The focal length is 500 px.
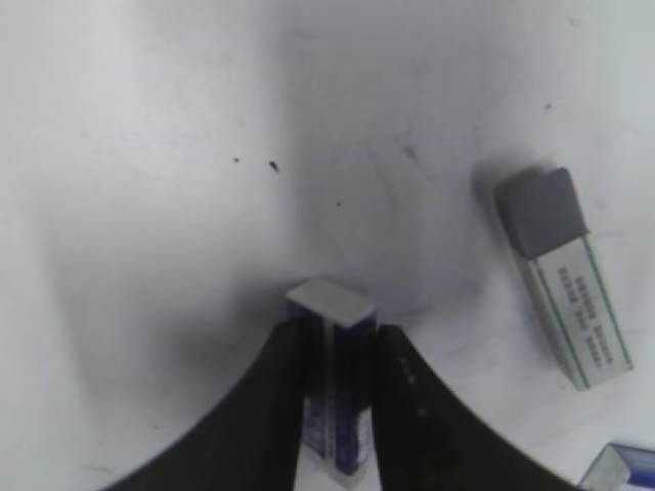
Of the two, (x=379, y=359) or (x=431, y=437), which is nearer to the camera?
(x=431, y=437)

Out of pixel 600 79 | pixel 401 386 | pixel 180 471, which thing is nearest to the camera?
pixel 180 471

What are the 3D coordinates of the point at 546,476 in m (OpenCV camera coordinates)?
(0.027, 0.031, 0.064)

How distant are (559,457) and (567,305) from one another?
0.07 m

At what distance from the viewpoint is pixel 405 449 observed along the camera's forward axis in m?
0.08

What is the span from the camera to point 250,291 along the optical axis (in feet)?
0.41

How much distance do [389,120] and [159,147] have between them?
0.166ft

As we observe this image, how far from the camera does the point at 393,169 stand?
11.6cm

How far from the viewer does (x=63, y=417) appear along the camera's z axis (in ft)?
0.44

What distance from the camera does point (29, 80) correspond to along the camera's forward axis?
0.332ft

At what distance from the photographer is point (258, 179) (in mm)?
114

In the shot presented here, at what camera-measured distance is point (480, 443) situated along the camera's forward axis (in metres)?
0.07

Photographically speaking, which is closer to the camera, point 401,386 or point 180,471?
point 180,471

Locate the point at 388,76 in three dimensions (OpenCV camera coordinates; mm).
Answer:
(13, -32, 108)

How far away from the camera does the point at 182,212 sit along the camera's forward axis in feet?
0.38

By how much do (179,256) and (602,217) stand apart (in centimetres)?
10.4

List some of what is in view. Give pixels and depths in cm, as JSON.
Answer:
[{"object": "small blue-and-white rectangular eraser", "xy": [336, 381], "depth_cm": 11.2}]

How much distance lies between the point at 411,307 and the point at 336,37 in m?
0.07
